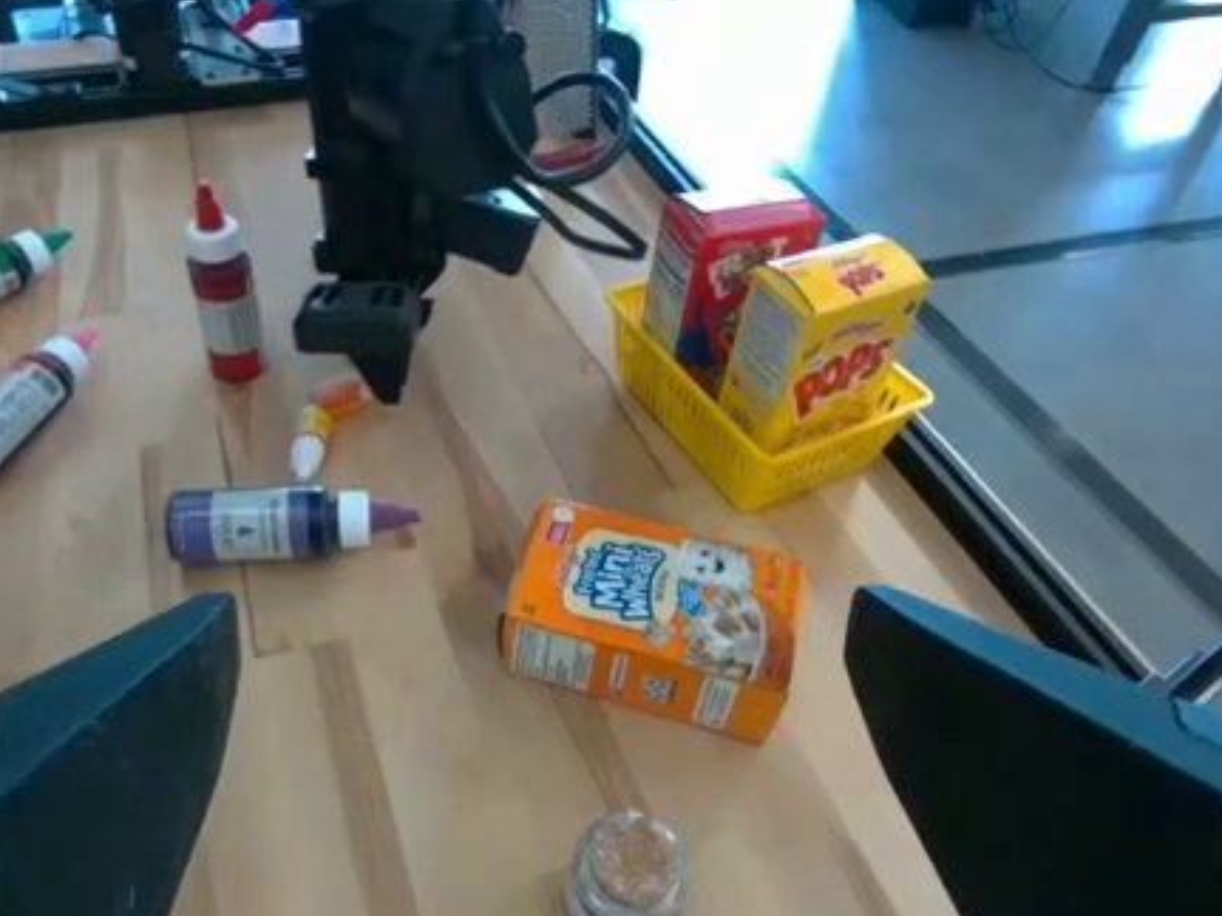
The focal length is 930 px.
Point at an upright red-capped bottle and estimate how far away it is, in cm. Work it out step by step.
Location: (222, 276)
Opposite edges: (206, 181), (236, 383)
Size in the image = sqrt((236 - 206)**2 + (383 - 181)**2) = 204 px
Real size ~ 11.8 cm
Depth = focal length * real size / size in the image = 930 * 11.8 / 204 = 53.8 cm
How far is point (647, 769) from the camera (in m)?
0.39
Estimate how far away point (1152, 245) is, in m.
2.27
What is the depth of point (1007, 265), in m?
2.20
